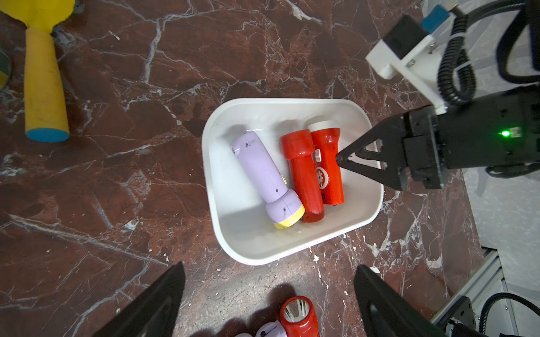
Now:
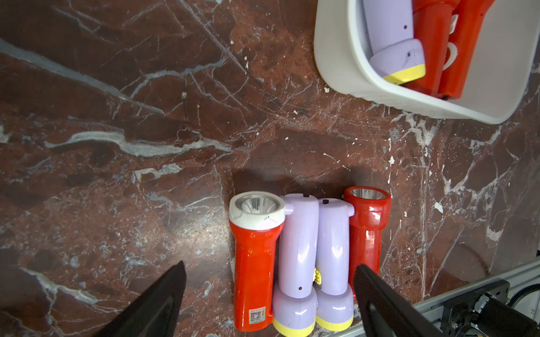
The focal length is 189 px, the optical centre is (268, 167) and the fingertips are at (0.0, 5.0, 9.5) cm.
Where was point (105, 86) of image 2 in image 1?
out of view
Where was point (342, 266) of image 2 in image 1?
out of view
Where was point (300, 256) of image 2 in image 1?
out of view
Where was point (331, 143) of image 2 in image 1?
[257, 274]
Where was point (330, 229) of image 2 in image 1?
out of view
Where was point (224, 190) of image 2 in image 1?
out of view
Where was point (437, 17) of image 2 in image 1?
[302, 166]
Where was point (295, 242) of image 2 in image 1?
out of view
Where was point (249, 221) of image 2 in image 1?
out of view
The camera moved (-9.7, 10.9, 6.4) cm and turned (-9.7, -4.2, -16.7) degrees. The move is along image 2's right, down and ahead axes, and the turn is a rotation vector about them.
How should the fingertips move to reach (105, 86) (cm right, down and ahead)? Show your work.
Match in image 1: out of view, so can't triangulate
Estimated depth: about 13.6 cm
Right of the camera: about -11.8 cm
Down from the camera: about -5.5 cm
Offset = (right, down, depth) - fingertips = (-11.8, -5.5, 13.6) - (0.0, 5.0, 9.5) = (-11.8, -10.5, 4.1) cm
Between the fingers? no
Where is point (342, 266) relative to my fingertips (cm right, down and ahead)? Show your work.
Match in image 1: out of view, so can't triangulate
Estimated depth: about 19.1 cm
Right of the camera: about 7.4 cm
Down from the camera: about 9.4 cm
Offset = (right, down, depth) - fingertips = (7.4, 9.4, 19.1) - (0.0, 5.0, 9.5) = (7.4, 4.4, 9.6) cm
Between the fingers? no
